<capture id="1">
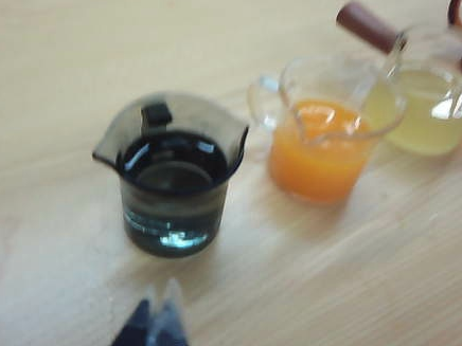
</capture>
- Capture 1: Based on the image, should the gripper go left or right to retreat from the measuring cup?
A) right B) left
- B)
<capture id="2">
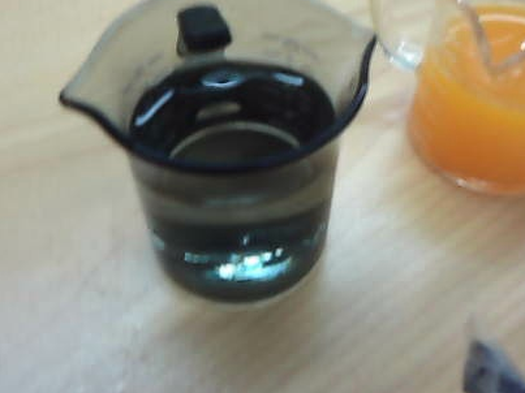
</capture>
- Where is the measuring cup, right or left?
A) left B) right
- B)
